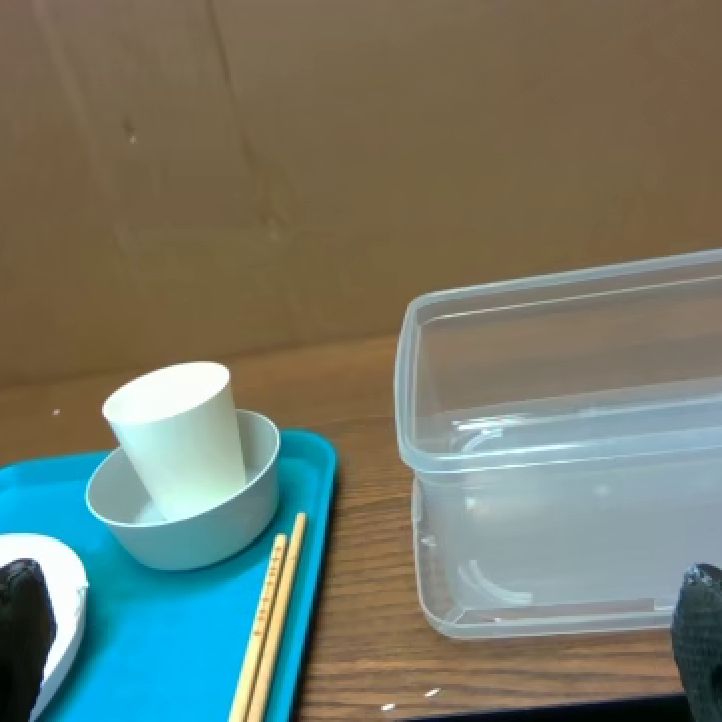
How far ahead of the fingertips is the teal tray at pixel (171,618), measured along the gripper's pointing direction?
Roughly 187 mm.

up or down in the cam view to aim at the teal tray
Down.

how far is the teal tray off the gripper centerline, left or right?
102 mm left.

